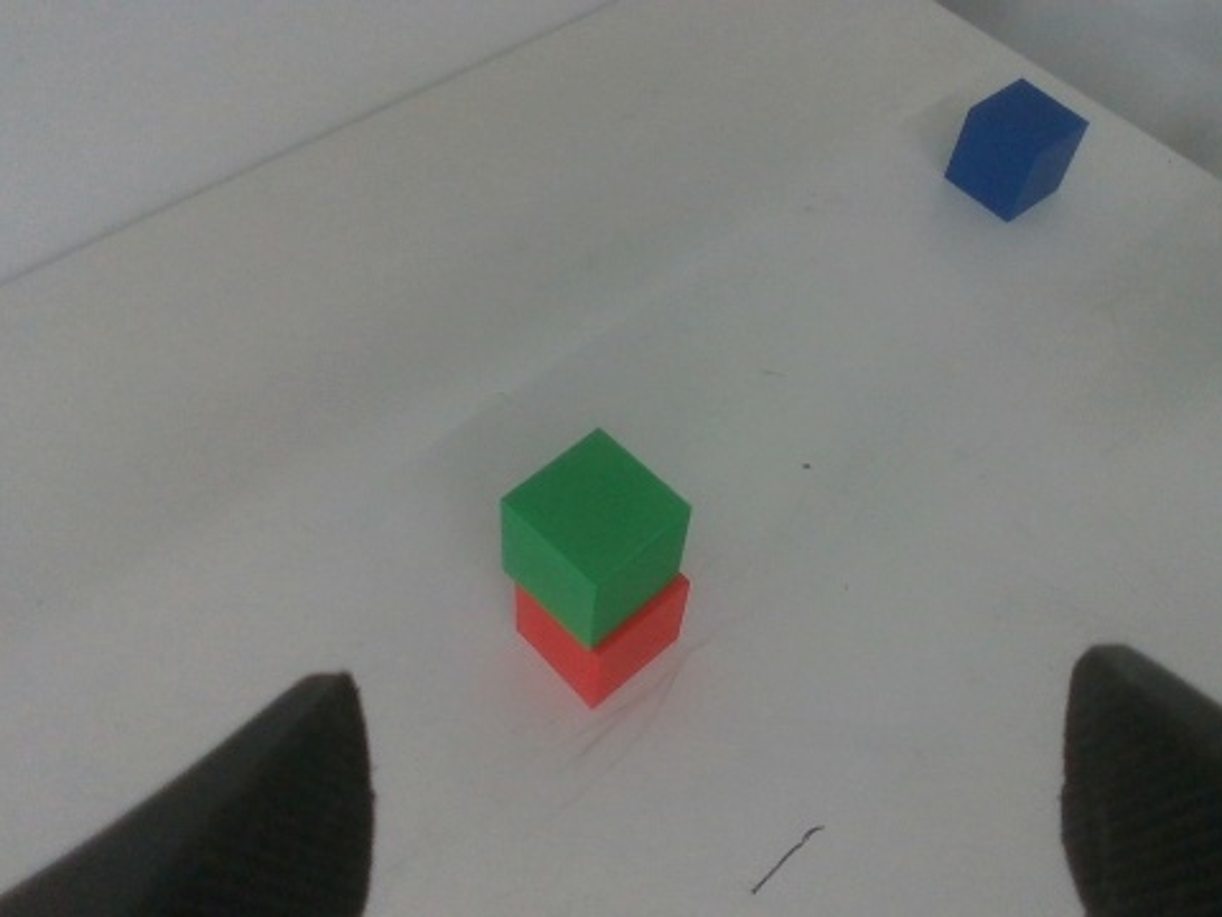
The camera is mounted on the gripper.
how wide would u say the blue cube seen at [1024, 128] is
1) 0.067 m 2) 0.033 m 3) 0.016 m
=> 1
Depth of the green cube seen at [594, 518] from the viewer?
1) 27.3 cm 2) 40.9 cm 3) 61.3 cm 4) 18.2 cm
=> 2
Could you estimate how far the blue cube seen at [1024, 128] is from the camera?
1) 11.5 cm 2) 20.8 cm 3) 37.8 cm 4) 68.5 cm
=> 4
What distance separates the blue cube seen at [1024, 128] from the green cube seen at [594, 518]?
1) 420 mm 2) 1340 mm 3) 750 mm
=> 1
